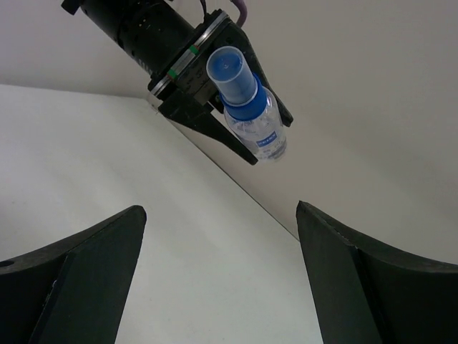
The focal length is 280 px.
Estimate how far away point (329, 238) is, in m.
0.102
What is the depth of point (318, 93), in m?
0.610
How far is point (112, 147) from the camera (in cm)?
55.6
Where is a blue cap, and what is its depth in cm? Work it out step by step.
Pixel: (227, 69)
Opposite edges: (216, 84), (248, 67)
Apparent size = sqrt((248 - 216)^2 + (84 - 67)^2) = 36 px
Actual size: about 1.6 cm
Distance from the camera = focal length * actual size / apparent size = 280 * 1.6 / 36 = 12.4 cm
